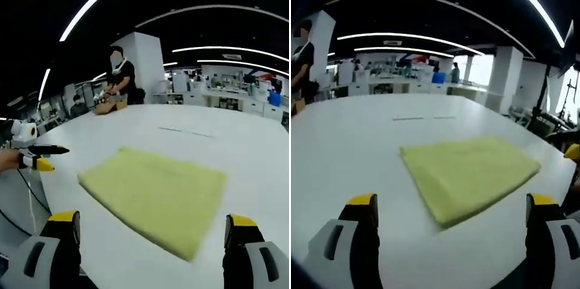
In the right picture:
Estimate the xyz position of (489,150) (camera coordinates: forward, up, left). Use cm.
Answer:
(37.4, -1.9, -17.0)

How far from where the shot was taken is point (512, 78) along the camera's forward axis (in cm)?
331.0

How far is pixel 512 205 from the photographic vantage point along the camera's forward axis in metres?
0.20

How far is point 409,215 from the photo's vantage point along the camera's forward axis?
0.585ft

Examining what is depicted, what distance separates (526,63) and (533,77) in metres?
0.72

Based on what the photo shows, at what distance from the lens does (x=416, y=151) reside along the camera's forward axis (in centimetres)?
32.8

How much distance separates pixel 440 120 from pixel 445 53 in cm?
702.9

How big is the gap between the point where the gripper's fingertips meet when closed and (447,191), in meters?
0.11

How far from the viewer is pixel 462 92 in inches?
123.28

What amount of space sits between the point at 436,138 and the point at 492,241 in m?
0.33

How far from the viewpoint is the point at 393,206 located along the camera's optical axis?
188 mm

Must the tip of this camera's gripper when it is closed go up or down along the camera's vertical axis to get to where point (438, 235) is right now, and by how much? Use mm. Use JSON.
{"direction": "down", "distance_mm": 86}

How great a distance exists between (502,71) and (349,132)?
459.9 cm

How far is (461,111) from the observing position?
2.346 ft

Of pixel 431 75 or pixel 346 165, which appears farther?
pixel 431 75

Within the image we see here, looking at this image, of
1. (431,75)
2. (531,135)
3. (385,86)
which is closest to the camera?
(531,135)

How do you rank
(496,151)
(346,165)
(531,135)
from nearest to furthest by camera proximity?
(346,165), (496,151), (531,135)

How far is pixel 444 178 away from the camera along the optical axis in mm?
256

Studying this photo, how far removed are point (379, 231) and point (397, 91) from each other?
15.879 feet

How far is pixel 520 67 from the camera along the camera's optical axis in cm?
317.2

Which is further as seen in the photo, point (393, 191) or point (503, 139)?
point (503, 139)

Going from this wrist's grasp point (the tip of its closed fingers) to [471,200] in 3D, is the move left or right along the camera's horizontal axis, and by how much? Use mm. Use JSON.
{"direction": "right", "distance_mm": 52}

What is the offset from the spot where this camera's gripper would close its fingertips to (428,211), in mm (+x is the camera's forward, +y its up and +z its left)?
(63, -61, 27)

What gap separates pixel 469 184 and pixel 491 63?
583.4 centimetres

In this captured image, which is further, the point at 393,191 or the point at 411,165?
the point at 411,165

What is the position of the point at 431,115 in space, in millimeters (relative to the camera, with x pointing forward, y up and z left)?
(579, 131, 22)

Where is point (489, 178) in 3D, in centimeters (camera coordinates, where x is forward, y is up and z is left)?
(26.6, -7.8, -11.9)
